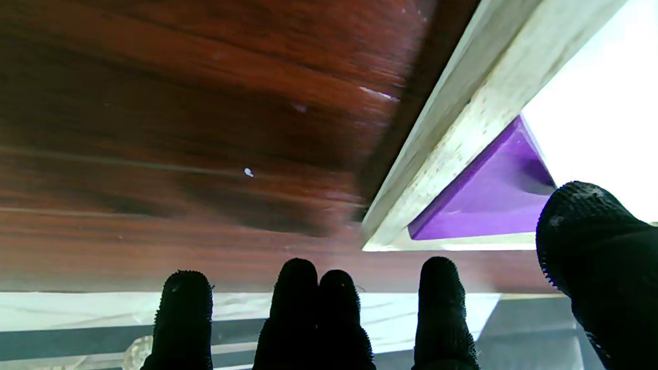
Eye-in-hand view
As for the surface at 403,206 and the surface at 62,65, the farther away is the surface at 403,206.
The depth at the surface at 264,304 is 424 mm.
The surface at 157,135 has a depth from the camera of 88 mm.
